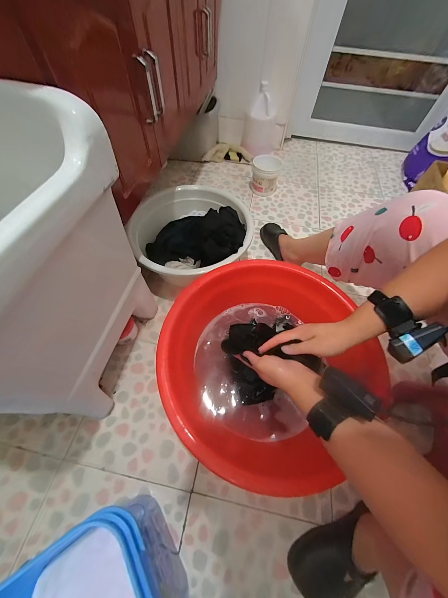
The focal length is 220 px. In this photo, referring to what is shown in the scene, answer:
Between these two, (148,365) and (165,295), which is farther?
(165,295)

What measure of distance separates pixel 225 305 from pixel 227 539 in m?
0.514

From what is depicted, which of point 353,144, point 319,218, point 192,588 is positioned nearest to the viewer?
point 192,588

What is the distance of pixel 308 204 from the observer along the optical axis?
3.245 ft

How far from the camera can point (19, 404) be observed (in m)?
0.308

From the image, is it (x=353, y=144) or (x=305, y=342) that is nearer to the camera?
(x=305, y=342)

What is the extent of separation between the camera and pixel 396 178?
1089 millimetres

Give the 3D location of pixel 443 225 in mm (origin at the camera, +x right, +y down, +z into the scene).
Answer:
(371, -124, 370)

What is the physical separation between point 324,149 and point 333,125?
4.28 inches

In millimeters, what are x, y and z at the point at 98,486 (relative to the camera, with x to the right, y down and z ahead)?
(-282, 419, 490)

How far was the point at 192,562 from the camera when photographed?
0.434 meters

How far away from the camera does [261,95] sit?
942 millimetres

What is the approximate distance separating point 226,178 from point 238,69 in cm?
71.0

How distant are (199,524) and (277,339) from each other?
43.0 cm

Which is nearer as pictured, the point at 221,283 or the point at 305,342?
the point at 305,342

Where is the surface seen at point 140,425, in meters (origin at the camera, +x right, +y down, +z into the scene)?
(-0.206, 0.313, 0.541)

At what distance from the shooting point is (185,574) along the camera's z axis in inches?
16.72

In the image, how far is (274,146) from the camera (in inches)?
47.45

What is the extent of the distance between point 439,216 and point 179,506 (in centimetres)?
75.3

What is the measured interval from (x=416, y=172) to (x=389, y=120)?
334 mm

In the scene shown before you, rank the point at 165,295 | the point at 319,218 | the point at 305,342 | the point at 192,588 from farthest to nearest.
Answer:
the point at 319,218
the point at 165,295
the point at 192,588
the point at 305,342

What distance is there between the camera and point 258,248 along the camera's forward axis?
847 millimetres

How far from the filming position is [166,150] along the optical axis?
1.090 metres
